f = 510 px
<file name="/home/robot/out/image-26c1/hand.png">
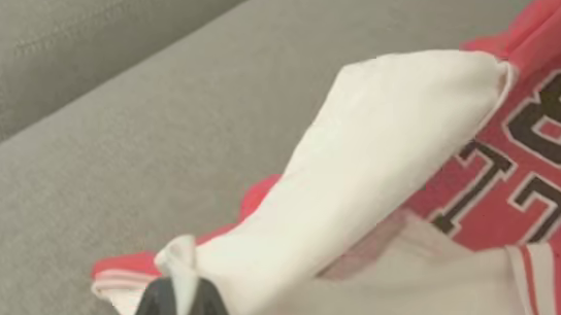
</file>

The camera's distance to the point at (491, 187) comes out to 25.6 cm.
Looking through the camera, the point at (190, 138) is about 28.1 cm away.
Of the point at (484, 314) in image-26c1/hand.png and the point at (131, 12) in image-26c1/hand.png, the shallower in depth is the point at (484, 314) in image-26c1/hand.png.
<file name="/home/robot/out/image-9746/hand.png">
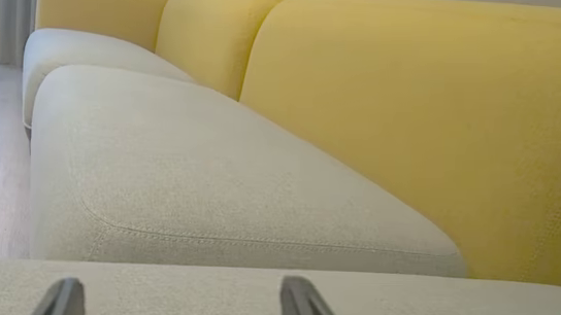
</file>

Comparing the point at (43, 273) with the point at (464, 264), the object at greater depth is the point at (464, 264).
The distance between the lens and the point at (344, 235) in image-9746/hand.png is 64.7 cm.
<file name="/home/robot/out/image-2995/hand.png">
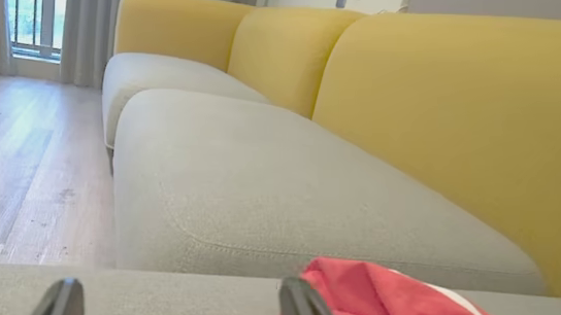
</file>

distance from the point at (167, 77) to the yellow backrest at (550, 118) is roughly 125.2 cm
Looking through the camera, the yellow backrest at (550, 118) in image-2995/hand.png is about 89.2 cm away.
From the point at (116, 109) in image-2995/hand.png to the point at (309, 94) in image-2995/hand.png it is 65.8 cm.
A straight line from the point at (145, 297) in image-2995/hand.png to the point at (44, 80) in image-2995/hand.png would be 335.2 cm long.
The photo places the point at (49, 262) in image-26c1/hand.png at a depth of 21.7 cm.
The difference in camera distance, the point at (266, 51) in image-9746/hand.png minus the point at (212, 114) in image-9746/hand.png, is 51.8 cm.
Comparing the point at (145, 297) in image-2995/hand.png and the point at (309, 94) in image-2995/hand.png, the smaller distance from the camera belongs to the point at (145, 297) in image-2995/hand.png.
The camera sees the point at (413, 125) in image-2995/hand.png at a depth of 122.5 cm.
